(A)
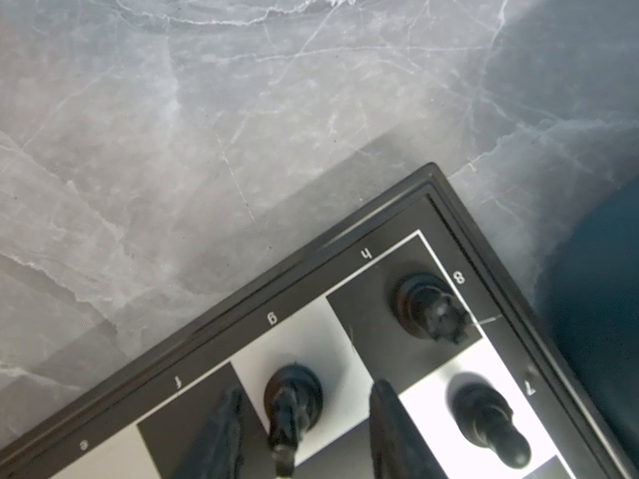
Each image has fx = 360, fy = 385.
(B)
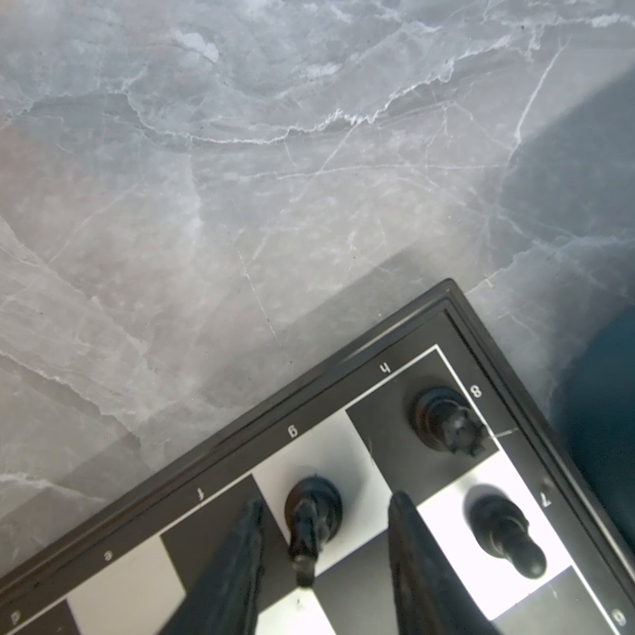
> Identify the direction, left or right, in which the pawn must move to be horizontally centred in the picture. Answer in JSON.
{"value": "left"}
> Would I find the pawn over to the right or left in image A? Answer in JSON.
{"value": "right"}
